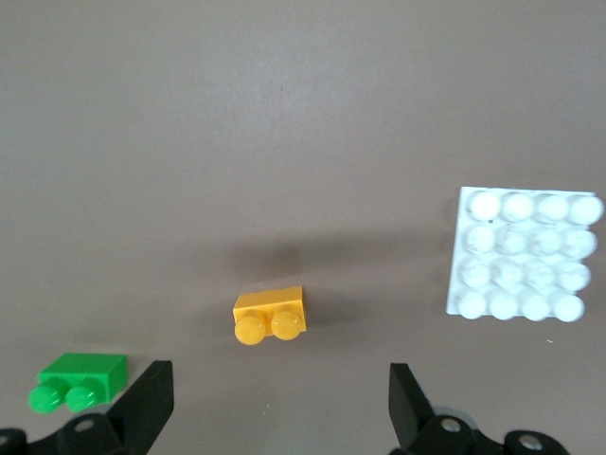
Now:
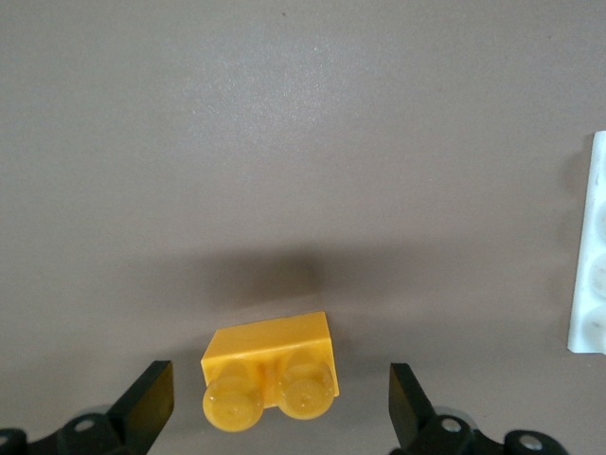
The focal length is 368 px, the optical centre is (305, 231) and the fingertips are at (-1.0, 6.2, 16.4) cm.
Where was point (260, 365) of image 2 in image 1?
[264, 313]
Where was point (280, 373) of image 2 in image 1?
[274, 317]
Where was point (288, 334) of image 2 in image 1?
[280, 297]
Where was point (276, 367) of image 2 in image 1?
[272, 314]
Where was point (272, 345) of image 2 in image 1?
[271, 302]
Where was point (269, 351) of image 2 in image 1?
[269, 305]
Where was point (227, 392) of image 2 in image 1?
[247, 324]
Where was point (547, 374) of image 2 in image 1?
[433, 327]
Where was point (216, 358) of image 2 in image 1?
[241, 308]
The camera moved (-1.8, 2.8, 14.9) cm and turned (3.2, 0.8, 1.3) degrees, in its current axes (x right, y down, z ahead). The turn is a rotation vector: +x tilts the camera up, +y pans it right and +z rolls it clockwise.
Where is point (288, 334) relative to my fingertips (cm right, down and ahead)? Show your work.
Match in image 1: (280, 297)
Lens distortion: small
With the camera's turn undone = (280, 297) rotated by (-3.2, -0.8, -1.3) degrees = (276, 319)
Shift in y = 319 - 334 = -15 px
Pixels from centre = 319 - 231 = 88 px
Depth = (focal length * move down - pixels from centre * move ahead) / shift = (368 * 2.8 - 88 * 14.9) / (-15) = (1030.4 - 1311.2) / (-15) = -280.8 / (-15) = 18.7 cm
Right of the camera = (x - centre x) * depth / focal length = (288 - 305) * 18.7 / 368 = -0.9 cm
Down from the camera = (y - centre y) * depth / focal length = (334 - 231) * 18.7 / 368 = 5.2 cm
From the fingertips = (right, down, depth) - fingertips = (-0.9, 5.2, 18.7) - (-1.0, 6.2, 16.4) = (0.1, -1.0, 2.3) cm
Would the fingertips close on that exact spot? no
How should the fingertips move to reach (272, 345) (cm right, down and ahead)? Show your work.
Match in image 1: (271, 302)
Lens distortion: small
With the camera's turn undone = (271, 302) rotated by (-3.2, -0.8, -1.3) degrees = (267, 325)
Shift in y = 325 - 345 = -20 px
Pixels from centre = 325 - 231 = 94 px
Depth = (focal length * move down - pixels from centre * move ahead) / shift = (368 * 2.8 - 94 * 14.9) / (-20) = (1030.4 - 1400.6) / (-20) = -370.2 / (-20) = 18.5 cm
Right of the camera = (x - centre x) * depth / focal length = (272 - 305) * 18.5 / 368 = -1.7 cm
Down from the camera = (y - centre y) * depth / focal length = (345 - 231) * 18.5 / 368 = 5.7 cm
From the fingertips = (right, down, depth) - fingertips = (-1.7, 5.7, 18.5) - (-1.0, 6.2, 16.4) = (-0.7, -0.5, 2.1) cm
Would the fingertips close on that exact spot? no
